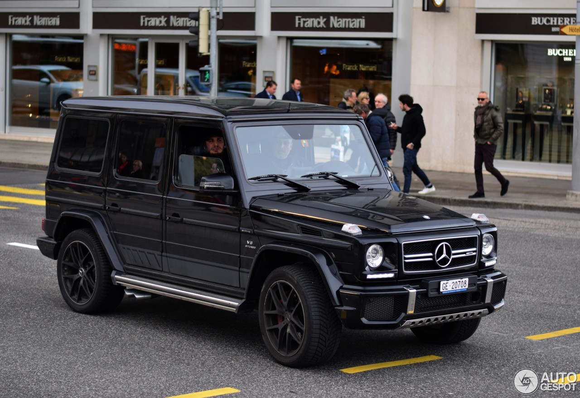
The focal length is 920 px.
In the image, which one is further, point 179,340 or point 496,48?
point 496,48

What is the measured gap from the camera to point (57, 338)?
699 cm

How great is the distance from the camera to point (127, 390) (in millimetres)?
5715

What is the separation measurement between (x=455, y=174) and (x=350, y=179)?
14.1 m

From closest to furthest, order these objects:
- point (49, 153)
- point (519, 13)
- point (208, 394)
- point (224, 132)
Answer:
point (208, 394) < point (224, 132) < point (519, 13) < point (49, 153)

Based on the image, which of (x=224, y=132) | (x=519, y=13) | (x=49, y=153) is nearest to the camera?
(x=224, y=132)

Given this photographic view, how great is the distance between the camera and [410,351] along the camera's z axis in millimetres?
6809

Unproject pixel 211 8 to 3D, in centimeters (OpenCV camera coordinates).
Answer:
(-175, -424, 2044)

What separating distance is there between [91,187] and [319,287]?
2644 mm

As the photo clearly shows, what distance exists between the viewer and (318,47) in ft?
76.0

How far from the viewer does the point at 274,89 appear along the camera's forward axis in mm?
18875

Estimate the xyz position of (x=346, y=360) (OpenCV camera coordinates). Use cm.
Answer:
(40, 114, 650)

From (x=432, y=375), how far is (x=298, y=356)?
3.01ft

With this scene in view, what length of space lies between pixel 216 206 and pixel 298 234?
0.85 m

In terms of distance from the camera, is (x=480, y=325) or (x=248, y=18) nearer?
(x=480, y=325)

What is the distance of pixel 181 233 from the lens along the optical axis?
23.1ft

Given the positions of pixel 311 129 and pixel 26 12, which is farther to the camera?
pixel 26 12

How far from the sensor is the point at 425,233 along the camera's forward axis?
6.09m

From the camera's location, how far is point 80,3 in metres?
26.1

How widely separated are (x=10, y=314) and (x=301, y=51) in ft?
54.3

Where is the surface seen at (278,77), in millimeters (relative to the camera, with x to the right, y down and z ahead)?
(-284, -3111, 23516)

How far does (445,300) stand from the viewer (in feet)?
20.3

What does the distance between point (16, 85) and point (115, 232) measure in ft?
71.4
